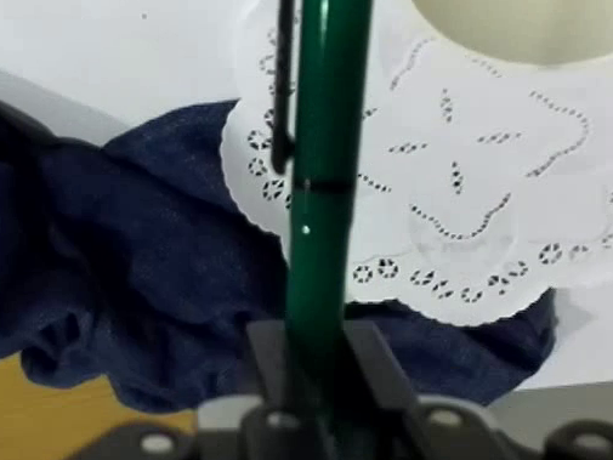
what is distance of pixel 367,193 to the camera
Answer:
roughly 53.3 cm
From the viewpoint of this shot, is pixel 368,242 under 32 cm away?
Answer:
nope
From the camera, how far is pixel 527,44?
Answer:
roughly 31.3 cm
